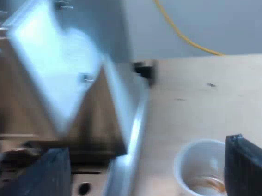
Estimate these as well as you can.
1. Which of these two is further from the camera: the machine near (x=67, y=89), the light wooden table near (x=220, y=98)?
light wooden table
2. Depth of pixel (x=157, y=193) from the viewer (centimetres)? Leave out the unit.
42.1
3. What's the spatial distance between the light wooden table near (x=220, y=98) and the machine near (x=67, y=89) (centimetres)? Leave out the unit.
37.7
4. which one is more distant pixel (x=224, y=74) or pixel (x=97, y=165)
pixel (x=224, y=74)
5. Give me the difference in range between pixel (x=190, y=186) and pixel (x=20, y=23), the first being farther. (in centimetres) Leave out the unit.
22.0
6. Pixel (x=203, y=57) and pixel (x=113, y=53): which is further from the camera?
pixel (x=203, y=57)
